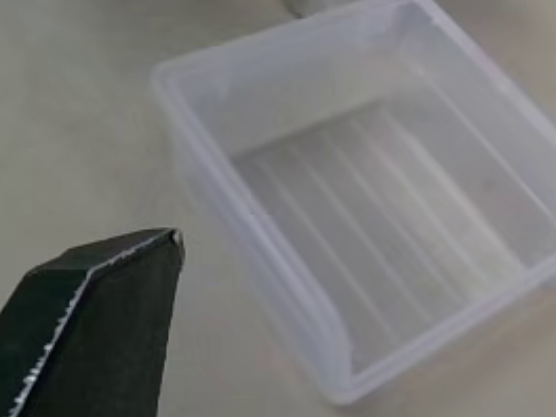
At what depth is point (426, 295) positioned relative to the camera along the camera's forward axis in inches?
10.48

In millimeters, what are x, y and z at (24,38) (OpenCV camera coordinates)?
(-89, -60, 302)

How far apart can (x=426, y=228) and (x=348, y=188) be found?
1.20 inches

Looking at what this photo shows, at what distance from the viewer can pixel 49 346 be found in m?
0.07

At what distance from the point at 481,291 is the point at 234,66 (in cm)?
11.2

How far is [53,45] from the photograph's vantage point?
0.30 metres

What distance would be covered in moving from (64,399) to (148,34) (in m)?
0.26

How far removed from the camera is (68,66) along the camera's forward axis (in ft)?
0.98

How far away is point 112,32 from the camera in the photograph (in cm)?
31.1

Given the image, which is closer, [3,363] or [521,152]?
[3,363]

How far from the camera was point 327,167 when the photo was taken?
0.29 meters

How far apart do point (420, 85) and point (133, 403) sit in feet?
0.82

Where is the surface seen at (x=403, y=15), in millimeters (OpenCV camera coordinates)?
(47, -73, 307)

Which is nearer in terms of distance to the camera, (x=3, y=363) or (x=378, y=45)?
(x=3, y=363)

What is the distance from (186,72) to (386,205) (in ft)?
0.27

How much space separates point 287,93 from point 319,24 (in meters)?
0.03

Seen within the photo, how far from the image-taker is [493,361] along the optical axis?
0.839 ft

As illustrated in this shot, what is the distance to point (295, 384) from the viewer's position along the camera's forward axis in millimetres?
245

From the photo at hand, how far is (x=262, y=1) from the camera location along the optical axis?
33.5cm

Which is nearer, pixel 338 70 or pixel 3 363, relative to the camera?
pixel 3 363

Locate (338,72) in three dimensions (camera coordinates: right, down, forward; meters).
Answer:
(0.023, -0.051, 0.307)
